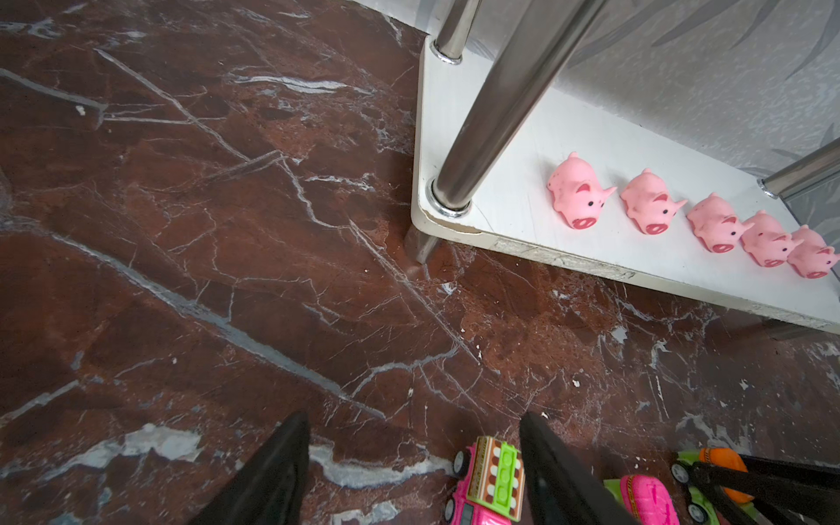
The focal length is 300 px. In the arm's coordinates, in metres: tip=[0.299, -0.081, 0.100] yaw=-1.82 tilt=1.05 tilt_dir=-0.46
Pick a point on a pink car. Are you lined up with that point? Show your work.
Pink car: at (488, 481)
Spot straight below the gripper: (361, 441)
Offset right in the image ≈ 0.060 m
Offset up in the image ≈ -0.018 m
Image right, in the arm's axes = (cos(yaw), sin(yaw)) = (cos(-1.82), sin(-1.82)) = (-0.247, -0.969)
Image up, in the arm's axes = (-sin(yaw), cos(yaw)) = (0.969, -0.247)
Move = offset right * image right + offset up * image up = 0.060 * (-0.247, -0.969) + (-0.018) * (0.969, -0.247) = (-0.032, -0.054) m
New position = tip + move = (0.299, -0.081) + (-0.032, -0.054) = (0.267, -0.135) m
Length of the move = sqrt((-0.032)^2 + (-0.054)^2) = 0.063 m
Lined up (within 0.02 m)? 0.063 >= 0.02, so no
